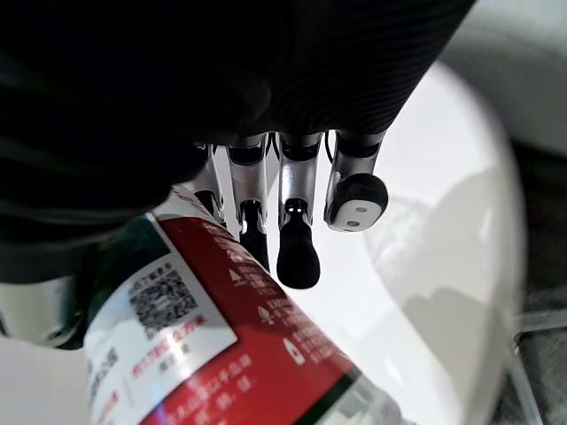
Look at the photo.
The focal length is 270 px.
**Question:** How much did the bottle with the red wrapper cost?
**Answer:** I can't tell the bottle's price from the photo.

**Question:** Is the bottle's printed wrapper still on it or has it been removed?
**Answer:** Still on it

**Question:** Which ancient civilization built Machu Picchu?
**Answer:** The Inca

**Question:** Estimate the distance that separates the label near (238,319) and the point at (248,337). In millimeters, please. Reply in plain English.
**Answer:** My estimate is 6 millimeters.

**Question:** Give me the depth of the point at (68,323). In millimeters, please. Reply in plain English.
**Answer:** That's 88 millimeters.

**Question:** Order the point at (249,237) and the label near (238,319) by distance to the camera: which is closest? Reply in plain English.
**Answer:** That's the label near (238,319).

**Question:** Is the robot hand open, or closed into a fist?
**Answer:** Open, fingers extended

**Question:** how far is the point at (199,242) from the point at (249,237) in real life
In millimeters, please. Reply in plain English.
**Answer:** Roughly 46 millimeters.

